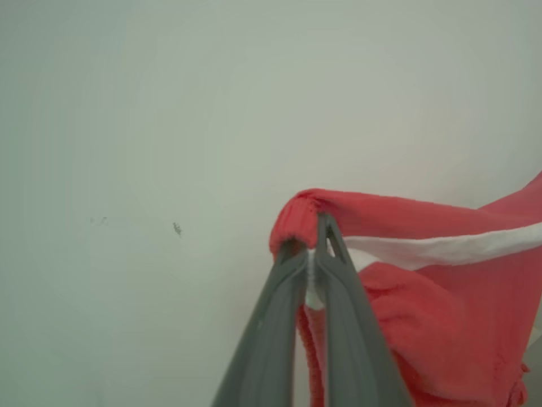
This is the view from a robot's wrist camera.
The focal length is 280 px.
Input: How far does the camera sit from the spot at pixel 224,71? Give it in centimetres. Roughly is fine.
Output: 20cm
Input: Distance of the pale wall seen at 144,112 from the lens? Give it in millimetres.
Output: 187mm
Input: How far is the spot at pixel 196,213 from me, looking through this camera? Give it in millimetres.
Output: 211mm
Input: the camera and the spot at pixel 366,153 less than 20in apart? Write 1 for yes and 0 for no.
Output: 1
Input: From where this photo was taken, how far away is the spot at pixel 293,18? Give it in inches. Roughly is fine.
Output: 8in
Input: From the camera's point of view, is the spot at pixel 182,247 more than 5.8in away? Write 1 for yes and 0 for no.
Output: 1
